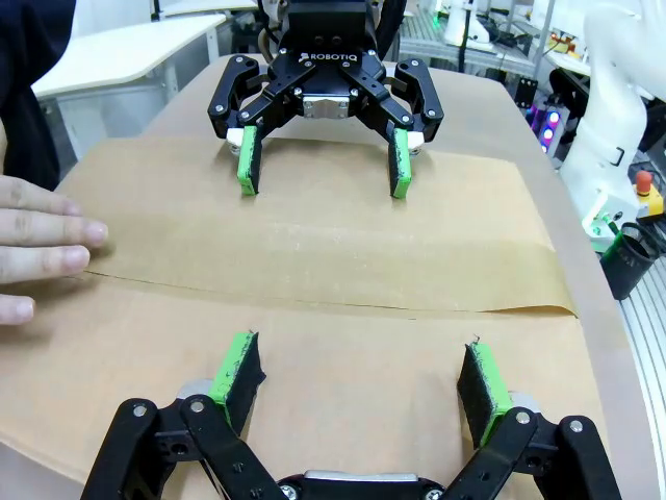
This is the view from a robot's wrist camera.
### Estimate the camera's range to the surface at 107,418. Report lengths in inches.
5 inches

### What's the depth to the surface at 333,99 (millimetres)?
225 millimetres

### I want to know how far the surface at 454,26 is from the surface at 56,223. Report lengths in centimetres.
159 centimetres

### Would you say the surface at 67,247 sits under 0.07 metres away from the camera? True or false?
false

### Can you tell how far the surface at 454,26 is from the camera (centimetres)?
130 centimetres

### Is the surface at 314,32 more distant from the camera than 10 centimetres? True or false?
true

